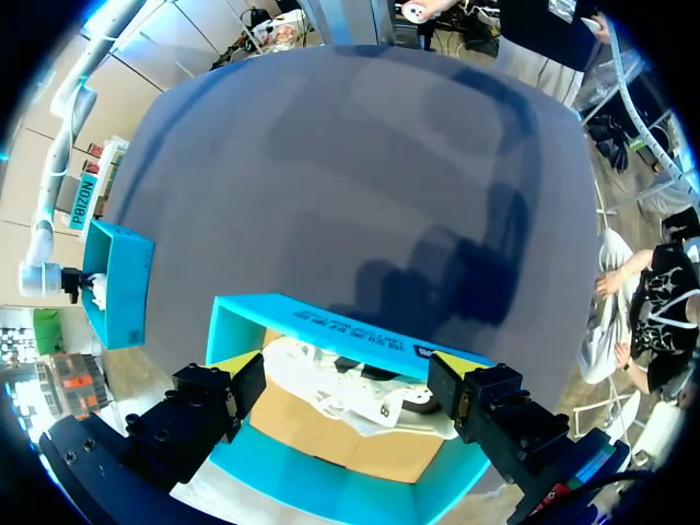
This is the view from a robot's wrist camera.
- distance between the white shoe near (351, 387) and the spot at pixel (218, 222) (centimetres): 38.9
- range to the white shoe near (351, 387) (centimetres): 24.4
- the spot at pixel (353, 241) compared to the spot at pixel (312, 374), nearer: spot at pixel (312, 374)
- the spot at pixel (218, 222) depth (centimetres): 40.9
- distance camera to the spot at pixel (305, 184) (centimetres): 37.7
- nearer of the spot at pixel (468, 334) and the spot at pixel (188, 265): spot at pixel (468, 334)
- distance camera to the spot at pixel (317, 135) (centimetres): 38.1
